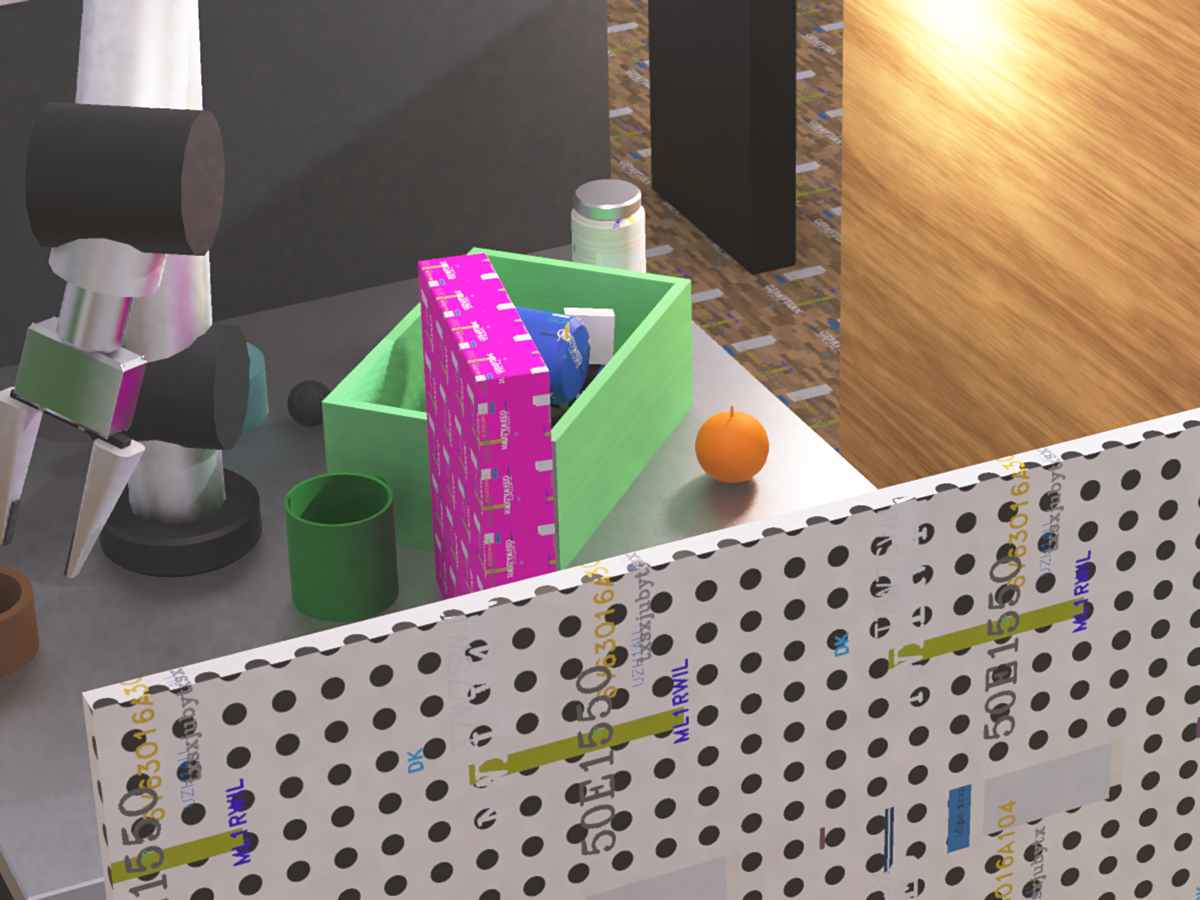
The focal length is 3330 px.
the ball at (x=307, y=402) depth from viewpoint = 2.8 m.
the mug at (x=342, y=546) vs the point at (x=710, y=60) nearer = The mug at (x=342, y=546).
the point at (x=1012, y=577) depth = 2.1 m.
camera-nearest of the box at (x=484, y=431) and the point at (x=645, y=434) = The box at (x=484, y=431).
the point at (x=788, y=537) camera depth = 2.0 m.
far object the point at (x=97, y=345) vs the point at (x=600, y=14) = The point at (x=600, y=14).
